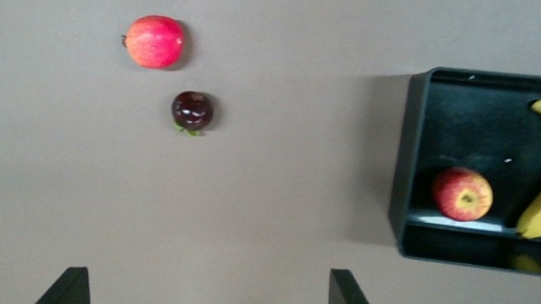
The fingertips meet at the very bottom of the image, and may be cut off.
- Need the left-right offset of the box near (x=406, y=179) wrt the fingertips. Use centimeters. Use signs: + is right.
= 23.1
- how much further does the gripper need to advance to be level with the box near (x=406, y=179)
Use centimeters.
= 35.9
